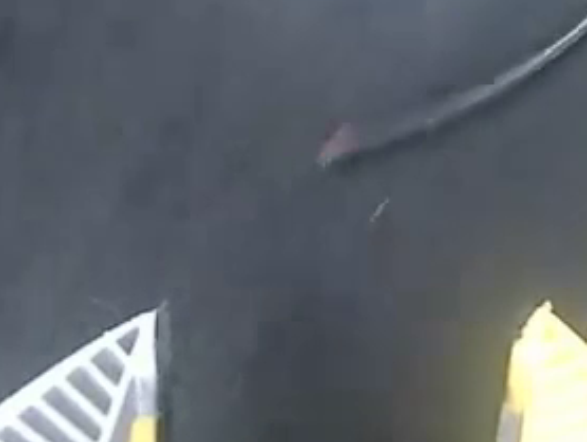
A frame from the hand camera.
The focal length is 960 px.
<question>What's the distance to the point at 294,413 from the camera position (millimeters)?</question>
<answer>Roughly 166 millimetres</answer>
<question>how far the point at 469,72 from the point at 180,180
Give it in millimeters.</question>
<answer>Roughly 56 millimetres</answer>
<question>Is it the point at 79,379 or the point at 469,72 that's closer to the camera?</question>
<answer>The point at 79,379</answer>
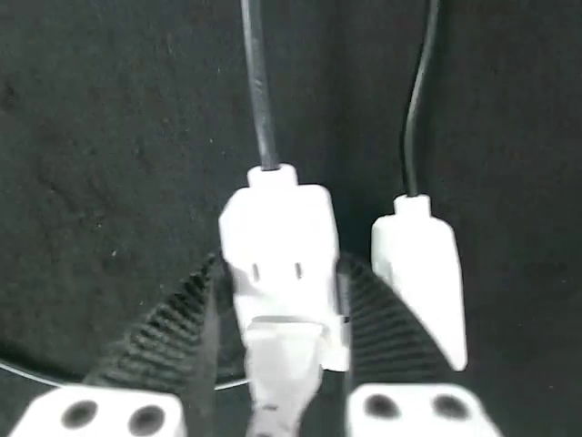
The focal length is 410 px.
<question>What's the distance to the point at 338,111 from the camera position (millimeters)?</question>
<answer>Roughly 137 millimetres</answer>
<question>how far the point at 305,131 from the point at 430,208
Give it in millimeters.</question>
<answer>Roughly 52 millimetres</answer>
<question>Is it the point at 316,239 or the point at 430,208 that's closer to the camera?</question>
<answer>The point at 316,239</answer>
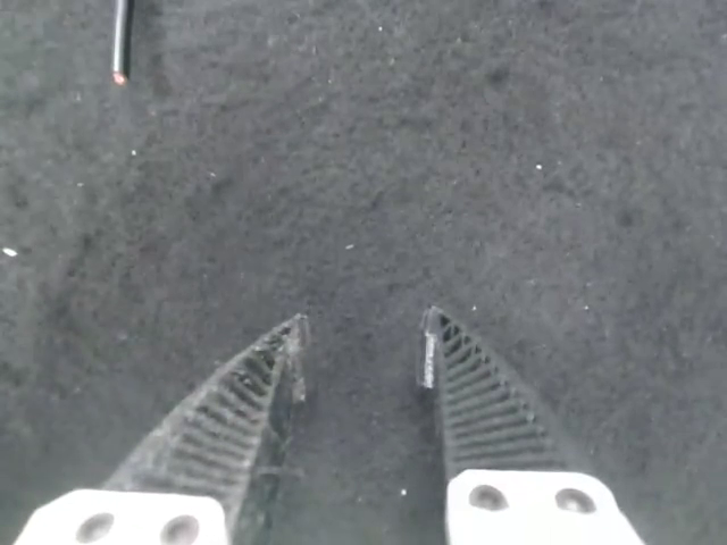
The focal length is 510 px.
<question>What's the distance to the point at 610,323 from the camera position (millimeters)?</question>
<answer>Roughly 137 millimetres</answer>
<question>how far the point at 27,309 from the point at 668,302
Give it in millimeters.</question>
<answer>Roughly 166 millimetres</answer>
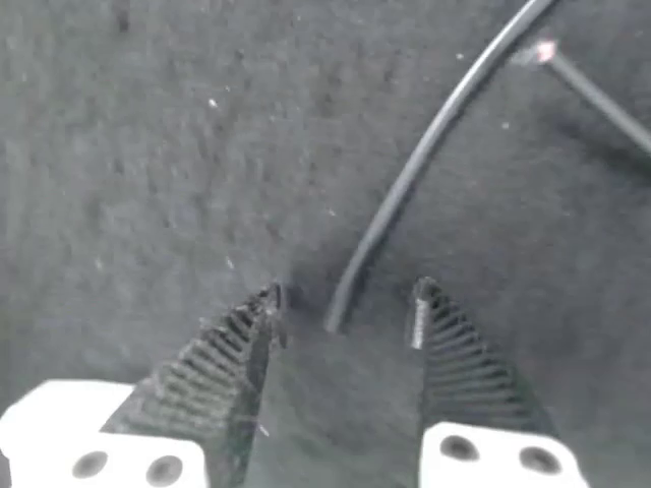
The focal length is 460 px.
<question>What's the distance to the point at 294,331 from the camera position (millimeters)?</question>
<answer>Roughly 127 millimetres</answer>
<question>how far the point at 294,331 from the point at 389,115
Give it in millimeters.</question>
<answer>Roughly 62 millimetres</answer>
